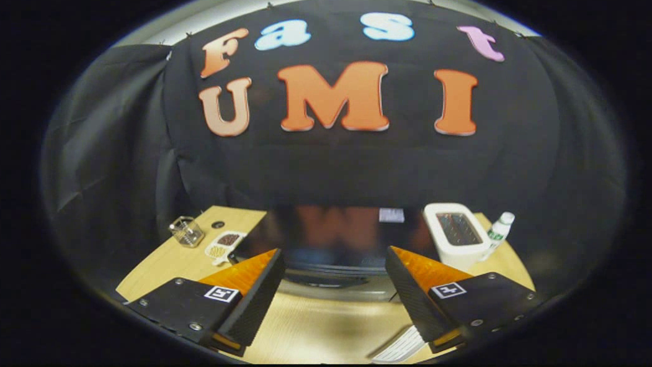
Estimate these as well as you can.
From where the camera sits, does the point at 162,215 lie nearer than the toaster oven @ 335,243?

no

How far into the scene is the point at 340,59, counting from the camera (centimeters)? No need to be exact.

The point at 340,59 sits about 59 centimeters away.

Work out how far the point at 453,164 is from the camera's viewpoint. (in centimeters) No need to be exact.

68 centimeters from the camera.

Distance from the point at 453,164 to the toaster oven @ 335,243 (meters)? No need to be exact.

I get 0.59 meters.

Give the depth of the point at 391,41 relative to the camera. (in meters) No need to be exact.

The depth is 0.51 meters.

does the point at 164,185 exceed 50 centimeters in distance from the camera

yes

